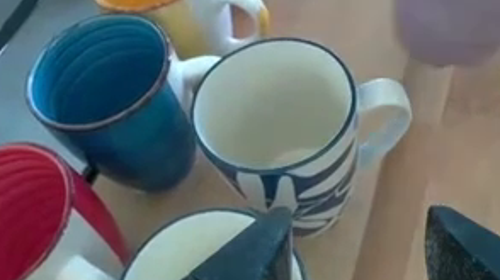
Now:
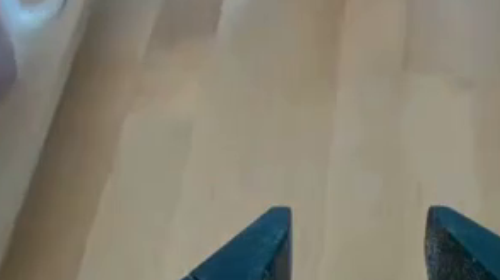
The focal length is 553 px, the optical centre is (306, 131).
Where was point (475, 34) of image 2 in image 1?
out of view
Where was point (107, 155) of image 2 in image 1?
[413, 218]
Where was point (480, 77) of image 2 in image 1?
out of view
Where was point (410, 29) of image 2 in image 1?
out of view
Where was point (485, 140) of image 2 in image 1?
out of view
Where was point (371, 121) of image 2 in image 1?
out of view
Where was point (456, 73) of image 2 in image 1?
out of view
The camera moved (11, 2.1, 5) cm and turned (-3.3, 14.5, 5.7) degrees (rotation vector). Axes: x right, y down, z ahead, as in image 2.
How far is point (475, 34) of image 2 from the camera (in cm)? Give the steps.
Match in image 1: out of view, so can't triangulate
Estimated depth ≈ 41.4 cm
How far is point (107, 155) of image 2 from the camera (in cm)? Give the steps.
Match in image 1: (413, 218)
Lens distortion: small
With the camera's turn undone = (413, 218) rotated by (3.3, -14.5, -5.7) degrees = (278, 180)
Shift in x = 278 - 107 = 171 px
Pixels from centre = 278 - 306 = -28 px
Depth = (focal length · move right - pixels from centre · move ahead) / shift = (553 · 11 - (-28) · 5) / 171 = (6083 - (-140)) / 171 = 6223 / 171 = 36.4 cm
